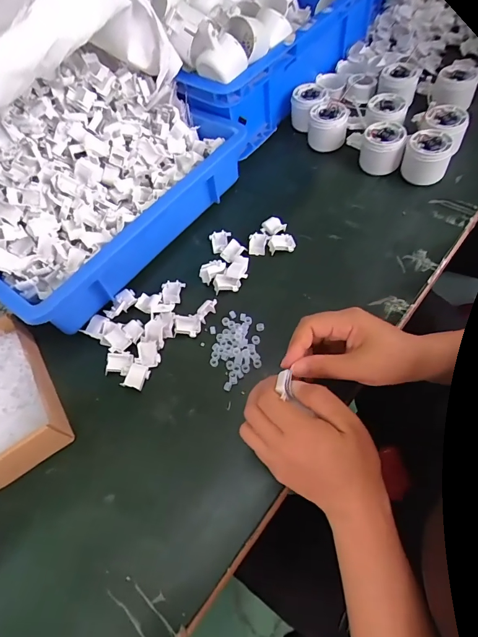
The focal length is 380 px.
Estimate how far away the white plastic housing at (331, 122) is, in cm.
60.1
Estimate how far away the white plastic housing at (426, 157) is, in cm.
53.4
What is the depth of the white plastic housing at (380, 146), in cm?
55.2
